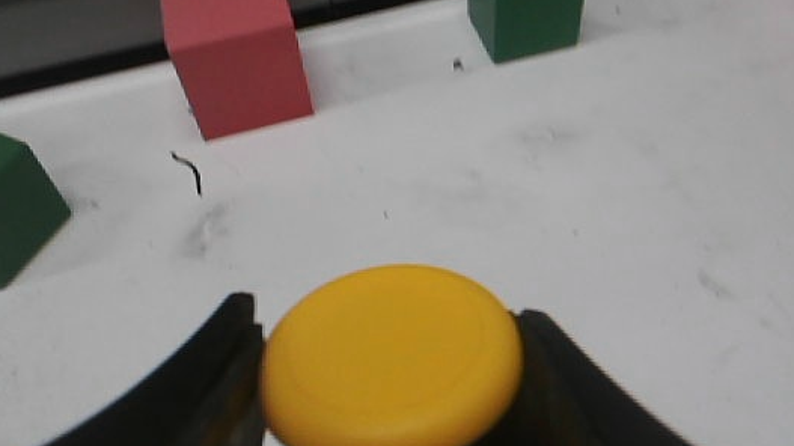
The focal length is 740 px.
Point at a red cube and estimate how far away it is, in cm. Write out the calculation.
Position in the image: (228, 21)
Opposite edges: (172, 60), (294, 29)
Size in the image = sqrt((294 - 172)^2 + (60 - 29)^2) = 126 px
True size ≈ 6.0 cm
Distance from the camera = focal length * true size / size in the image = 740 * 6.0 / 126 = 35.2 cm
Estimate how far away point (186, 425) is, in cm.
7.9
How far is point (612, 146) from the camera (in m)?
0.374
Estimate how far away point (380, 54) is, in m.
0.433
